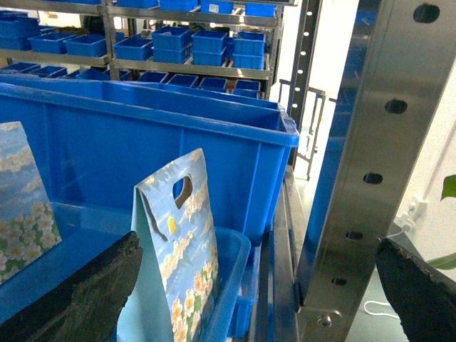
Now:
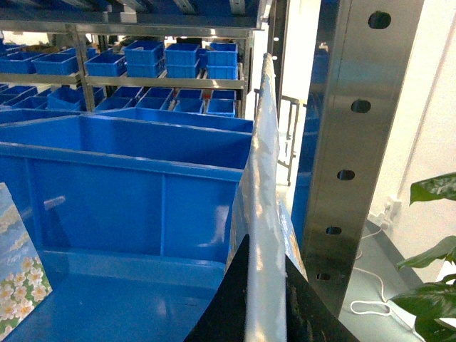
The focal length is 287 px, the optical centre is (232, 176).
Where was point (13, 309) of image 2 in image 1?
[20, 251]
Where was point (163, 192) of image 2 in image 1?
[181, 148]
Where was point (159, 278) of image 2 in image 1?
hidden
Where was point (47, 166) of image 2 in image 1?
[65, 113]
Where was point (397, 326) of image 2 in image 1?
hidden
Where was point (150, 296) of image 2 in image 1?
hidden
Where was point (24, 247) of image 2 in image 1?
[36, 191]
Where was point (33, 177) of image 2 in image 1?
[51, 125]
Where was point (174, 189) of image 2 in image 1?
[193, 146]
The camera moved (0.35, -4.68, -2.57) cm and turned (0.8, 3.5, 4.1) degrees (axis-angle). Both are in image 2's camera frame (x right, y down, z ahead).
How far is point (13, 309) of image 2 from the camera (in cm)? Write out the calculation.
In image 1: (20, 251)
Lens distortion: small
Corrected for the turn = (20, 251) rotated by (-0.8, -3.5, -4.1) degrees = (-3, 276)
Shift in y = 276 - 309 = -33 px
Pixels from centre = 276 - 176 = 100 px
Depth = (focal length × move down - pixels from centre × move ahead) / shift = (287 × (-4.68) - 100 × (-2.57)) / (-33) = (-1343.16 - (-257)) / (-33) = -1086.16 / (-33) = 32.9 cm
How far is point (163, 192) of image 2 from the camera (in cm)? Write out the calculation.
In image 1: (181, 148)
Lens distortion: small
Corrected for the turn = (181, 148) rotated by (-0.8, -3.5, -4.1) degrees = (161, 156)
Shift in y = 156 - 192 = -36 px
Pixels from centre = 156 - 176 = -20 px
Depth = (focal length × move down - pixels from centre × move ahead) / shift = (287 × (-4.68) - (-20) × (-2.57)) / (-36) = (-1343.16 - 51.4) / (-36) = -1394.56 / (-36) = 38.7 cm
